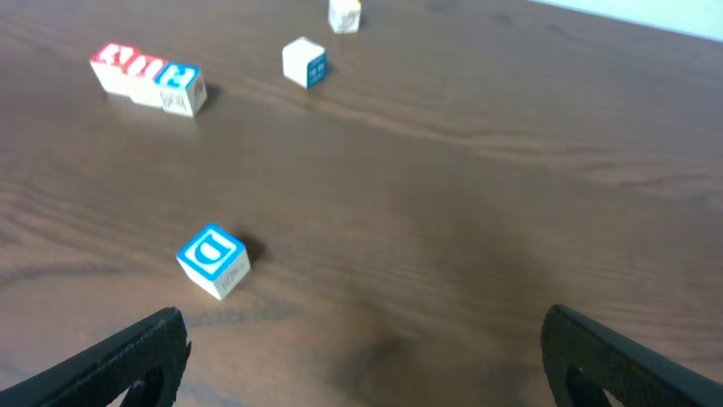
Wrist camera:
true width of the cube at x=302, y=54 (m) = 0.04
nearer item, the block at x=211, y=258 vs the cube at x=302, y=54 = block
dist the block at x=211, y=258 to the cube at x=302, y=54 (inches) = 8
